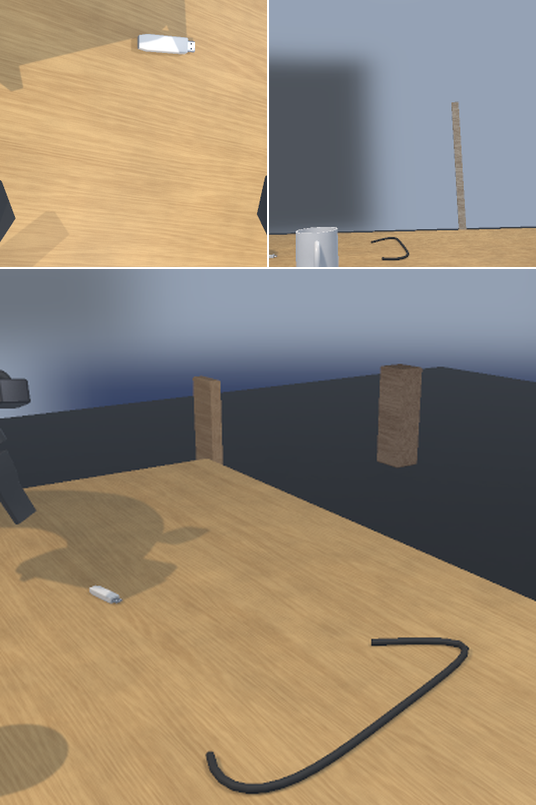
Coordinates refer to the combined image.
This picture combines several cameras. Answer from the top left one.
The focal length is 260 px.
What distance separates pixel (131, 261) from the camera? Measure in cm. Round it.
21 cm.
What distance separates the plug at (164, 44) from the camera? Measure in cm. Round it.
19 cm.
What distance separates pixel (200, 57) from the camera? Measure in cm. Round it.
20 cm.
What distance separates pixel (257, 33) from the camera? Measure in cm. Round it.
21 cm.
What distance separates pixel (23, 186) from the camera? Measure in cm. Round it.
18 cm.
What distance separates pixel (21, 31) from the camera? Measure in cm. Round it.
17 cm.
